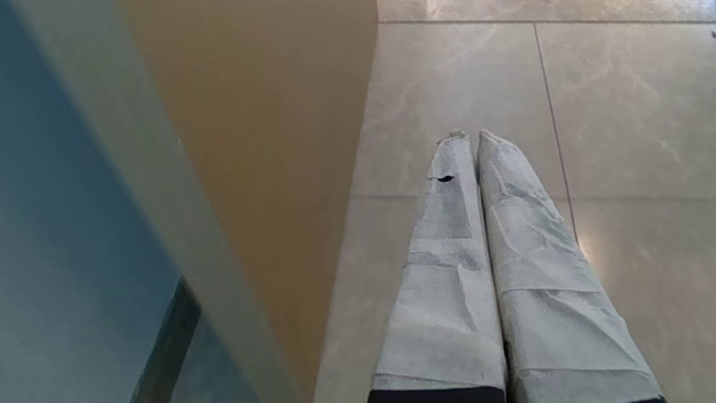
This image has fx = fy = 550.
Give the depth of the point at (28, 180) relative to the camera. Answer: 55.5 centimeters
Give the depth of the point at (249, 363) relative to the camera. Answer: 63.4 centimeters
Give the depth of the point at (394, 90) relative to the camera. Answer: 123.0 centimeters
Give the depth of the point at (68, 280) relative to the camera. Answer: 61.7 centimeters
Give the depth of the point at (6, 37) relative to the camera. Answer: 51.9 centimeters
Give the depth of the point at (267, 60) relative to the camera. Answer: 55.7 centimeters
